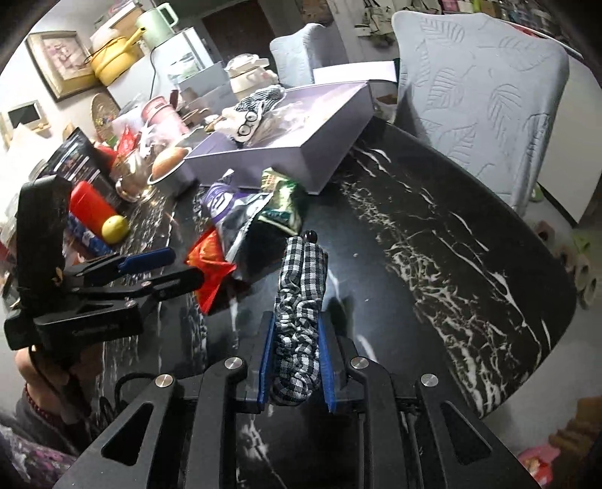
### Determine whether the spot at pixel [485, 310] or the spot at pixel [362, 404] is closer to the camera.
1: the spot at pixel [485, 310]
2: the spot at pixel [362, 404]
2

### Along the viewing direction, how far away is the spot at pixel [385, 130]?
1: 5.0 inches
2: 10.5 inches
2

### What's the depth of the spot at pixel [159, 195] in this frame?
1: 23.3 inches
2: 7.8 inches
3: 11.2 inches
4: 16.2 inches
4

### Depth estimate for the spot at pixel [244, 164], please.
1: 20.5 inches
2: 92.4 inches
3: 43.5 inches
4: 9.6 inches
4

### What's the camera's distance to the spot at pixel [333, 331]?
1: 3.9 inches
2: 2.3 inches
1

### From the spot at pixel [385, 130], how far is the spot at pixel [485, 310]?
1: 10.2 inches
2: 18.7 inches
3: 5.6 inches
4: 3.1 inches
1

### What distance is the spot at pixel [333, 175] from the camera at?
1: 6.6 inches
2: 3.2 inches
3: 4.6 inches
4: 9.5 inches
4

